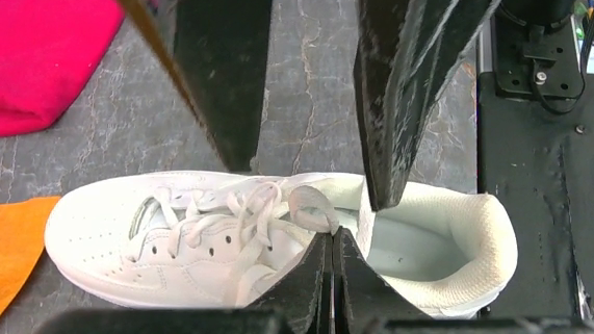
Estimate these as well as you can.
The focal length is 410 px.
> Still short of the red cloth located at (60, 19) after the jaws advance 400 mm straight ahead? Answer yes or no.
no
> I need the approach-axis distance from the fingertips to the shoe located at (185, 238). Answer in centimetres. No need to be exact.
about 3 cm
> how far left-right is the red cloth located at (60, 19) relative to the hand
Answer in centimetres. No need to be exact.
left: 25 cm
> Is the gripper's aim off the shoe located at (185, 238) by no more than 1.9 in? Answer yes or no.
no
